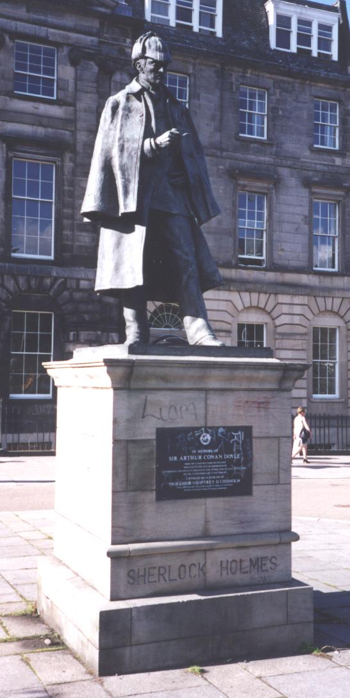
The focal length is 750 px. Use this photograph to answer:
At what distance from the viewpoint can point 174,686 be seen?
175 inches

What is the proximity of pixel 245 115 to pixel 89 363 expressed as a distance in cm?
2398

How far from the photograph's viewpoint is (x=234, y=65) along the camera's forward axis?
26.6 meters

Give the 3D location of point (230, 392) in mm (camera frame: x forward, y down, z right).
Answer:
(5234, 304, 387)

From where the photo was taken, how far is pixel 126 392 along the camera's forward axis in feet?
16.1

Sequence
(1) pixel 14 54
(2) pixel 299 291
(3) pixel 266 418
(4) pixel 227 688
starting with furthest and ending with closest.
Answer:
1. (2) pixel 299 291
2. (1) pixel 14 54
3. (3) pixel 266 418
4. (4) pixel 227 688

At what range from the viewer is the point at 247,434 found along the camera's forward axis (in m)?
5.28

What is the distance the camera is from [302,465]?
21250 millimetres

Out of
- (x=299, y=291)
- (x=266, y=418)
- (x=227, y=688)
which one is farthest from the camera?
(x=299, y=291)

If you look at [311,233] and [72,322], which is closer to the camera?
[72,322]

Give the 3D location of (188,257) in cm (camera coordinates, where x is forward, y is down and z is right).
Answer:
(564, -68, 10)

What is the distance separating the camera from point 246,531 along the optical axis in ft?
17.1

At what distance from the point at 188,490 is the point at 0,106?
2024 cm

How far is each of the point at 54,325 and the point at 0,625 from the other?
1816 centimetres

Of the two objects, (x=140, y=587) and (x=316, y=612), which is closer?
(x=140, y=587)

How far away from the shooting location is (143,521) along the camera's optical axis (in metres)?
4.89

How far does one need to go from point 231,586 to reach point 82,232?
774 inches

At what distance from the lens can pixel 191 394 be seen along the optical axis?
5109 mm

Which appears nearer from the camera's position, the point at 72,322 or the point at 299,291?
the point at 72,322

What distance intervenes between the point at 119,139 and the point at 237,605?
3418 millimetres

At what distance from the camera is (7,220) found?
75.0 ft

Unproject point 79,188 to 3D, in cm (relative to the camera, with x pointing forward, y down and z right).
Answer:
(2392, -511, -304)

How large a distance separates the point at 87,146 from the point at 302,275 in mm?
9110
